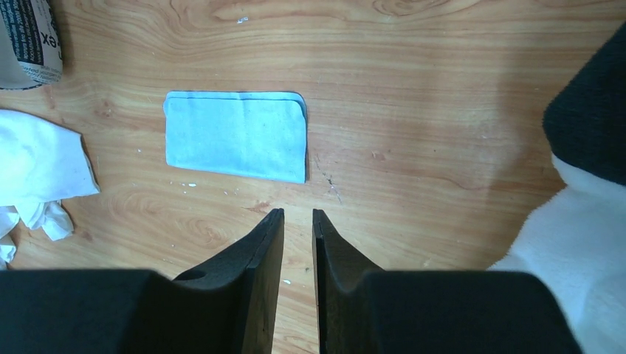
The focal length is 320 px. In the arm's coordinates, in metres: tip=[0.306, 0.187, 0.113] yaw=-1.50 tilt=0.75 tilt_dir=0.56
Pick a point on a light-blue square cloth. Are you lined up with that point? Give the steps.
Light-blue square cloth: at (235, 132)
Where the gripper would land if lowered straight down: (353, 176)
Offset right in the image ≈ -0.099 m
Offset up in the image ≈ 0.028 m
Image right, in the arm's axes = (cos(yaw), sin(yaw)) = (cos(-1.50), sin(-1.50)) = (0.071, -0.997)
Image up, in the arm's axes = (-sin(yaw), cos(yaw)) = (0.997, 0.071)
Move = offset right × image right + offset up × image up = -0.099 × (0.071, -0.997) + 0.028 × (0.997, 0.071) = (0.021, 0.101) m
Target = tip + move = (0.306, 0.187) + (0.021, 0.101) = (0.327, 0.288) m
Distance to move = √(0.021² + 0.101²) = 0.103 m
Lined up (within 0.02 m)? 0.103 ≥ 0.02, so no
